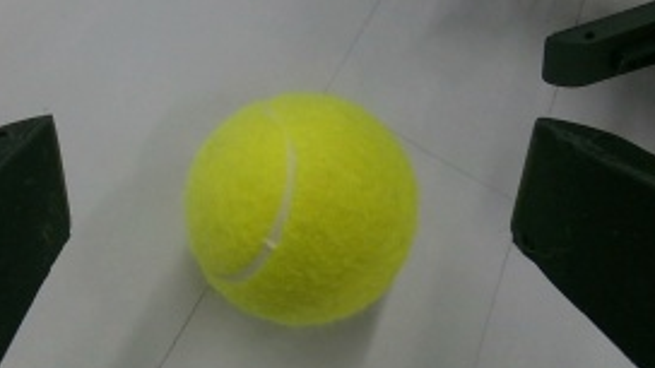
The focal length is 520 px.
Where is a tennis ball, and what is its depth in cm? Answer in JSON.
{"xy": [302, 184], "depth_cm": 12.3}
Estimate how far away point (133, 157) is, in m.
0.188
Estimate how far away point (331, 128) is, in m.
0.133
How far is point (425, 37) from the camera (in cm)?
24.9
